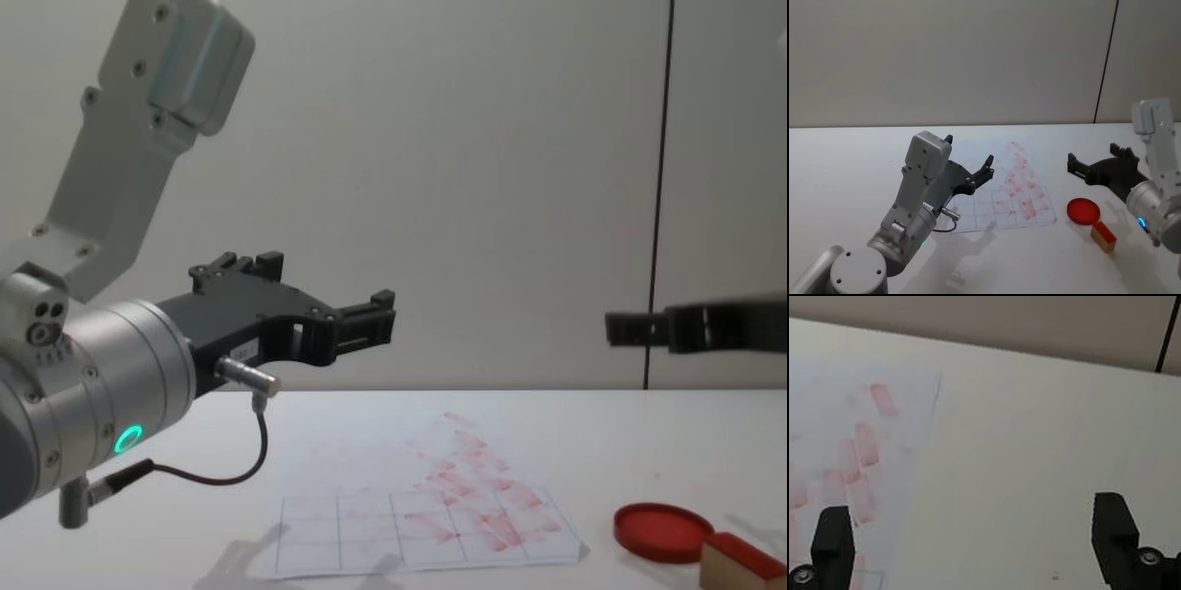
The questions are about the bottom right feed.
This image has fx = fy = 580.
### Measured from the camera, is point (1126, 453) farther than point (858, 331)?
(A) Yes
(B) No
(B) No

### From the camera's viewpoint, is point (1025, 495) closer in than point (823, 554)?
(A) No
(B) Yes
(A) No

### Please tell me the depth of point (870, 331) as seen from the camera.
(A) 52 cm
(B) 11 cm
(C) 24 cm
(A) 52 cm

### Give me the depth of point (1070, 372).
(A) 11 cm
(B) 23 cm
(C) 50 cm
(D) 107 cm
(C) 50 cm

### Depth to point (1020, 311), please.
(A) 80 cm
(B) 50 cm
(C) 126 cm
(B) 50 cm

